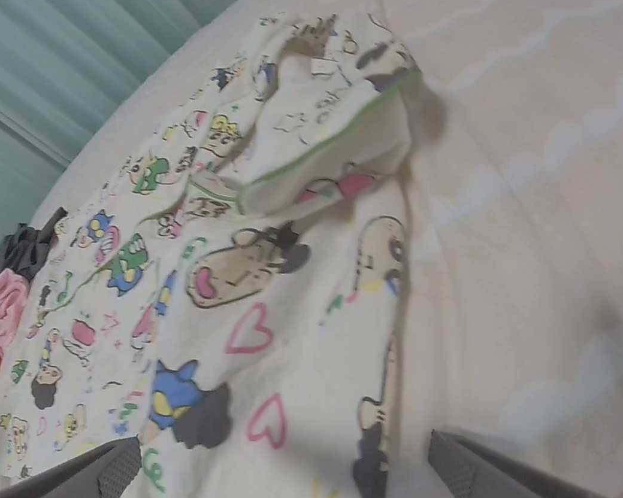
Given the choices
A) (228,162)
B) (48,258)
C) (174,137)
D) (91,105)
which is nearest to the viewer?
(228,162)

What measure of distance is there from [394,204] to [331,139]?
0.039m

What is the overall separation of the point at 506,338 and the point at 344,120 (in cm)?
9.3

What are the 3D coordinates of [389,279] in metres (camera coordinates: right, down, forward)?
(0.028, 0.011, 0.111)

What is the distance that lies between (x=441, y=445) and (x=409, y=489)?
1.9 centimetres

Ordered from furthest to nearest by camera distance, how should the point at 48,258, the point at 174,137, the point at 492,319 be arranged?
the point at 48,258 > the point at 174,137 > the point at 492,319

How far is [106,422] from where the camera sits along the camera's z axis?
0.502 feet

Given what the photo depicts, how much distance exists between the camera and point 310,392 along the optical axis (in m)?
0.101

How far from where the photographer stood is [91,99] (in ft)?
4.179

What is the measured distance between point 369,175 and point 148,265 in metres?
0.177

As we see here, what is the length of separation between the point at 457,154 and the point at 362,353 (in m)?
0.099

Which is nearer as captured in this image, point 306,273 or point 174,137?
point 306,273

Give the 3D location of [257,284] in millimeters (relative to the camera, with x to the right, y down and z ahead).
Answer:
(-23, 15, 130)

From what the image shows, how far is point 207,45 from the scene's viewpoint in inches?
26.13

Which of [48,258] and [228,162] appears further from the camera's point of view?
[48,258]

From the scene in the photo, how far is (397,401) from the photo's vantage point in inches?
3.65

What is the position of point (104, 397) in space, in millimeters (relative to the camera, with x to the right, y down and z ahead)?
(-141, 100, 168)

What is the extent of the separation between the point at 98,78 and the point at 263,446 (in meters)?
1.773

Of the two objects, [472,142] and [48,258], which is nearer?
[472,142]

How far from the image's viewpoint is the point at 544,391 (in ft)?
0.256

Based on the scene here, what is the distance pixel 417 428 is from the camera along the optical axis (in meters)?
0.086

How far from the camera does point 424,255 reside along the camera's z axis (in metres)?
0.115

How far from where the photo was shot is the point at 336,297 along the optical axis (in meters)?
0.115
